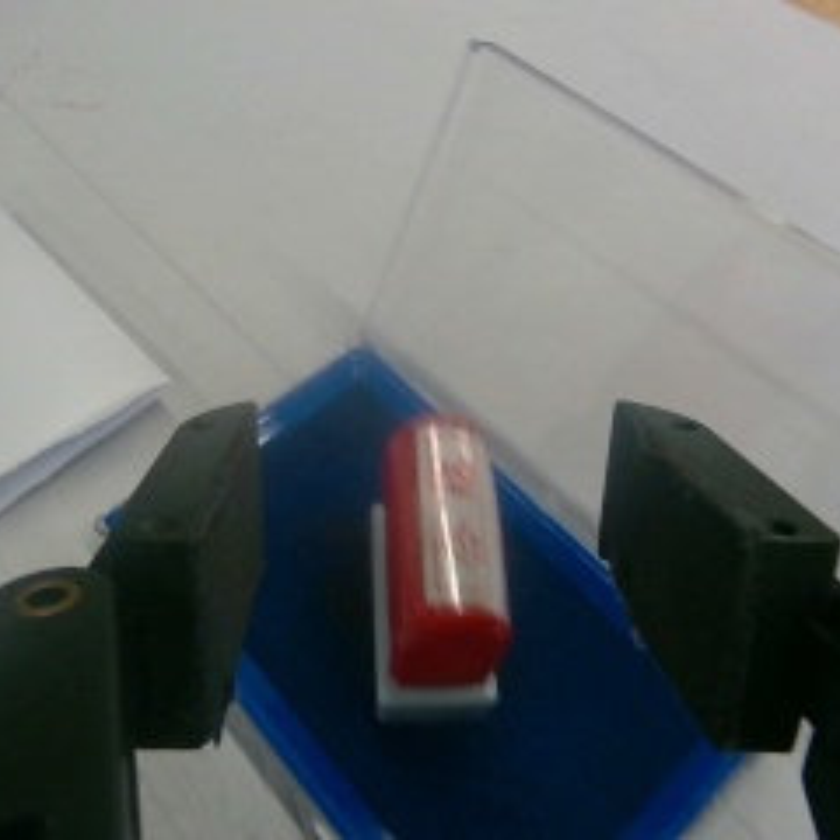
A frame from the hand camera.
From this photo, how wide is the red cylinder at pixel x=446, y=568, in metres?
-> 0.018 m
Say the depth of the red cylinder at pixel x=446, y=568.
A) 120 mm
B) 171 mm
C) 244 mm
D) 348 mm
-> A
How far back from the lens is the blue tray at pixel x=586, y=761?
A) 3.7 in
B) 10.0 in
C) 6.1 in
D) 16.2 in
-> C
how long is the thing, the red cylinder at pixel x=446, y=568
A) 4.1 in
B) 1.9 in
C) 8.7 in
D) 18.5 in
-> B
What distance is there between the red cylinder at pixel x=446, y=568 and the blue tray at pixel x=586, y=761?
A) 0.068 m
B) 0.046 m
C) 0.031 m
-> A
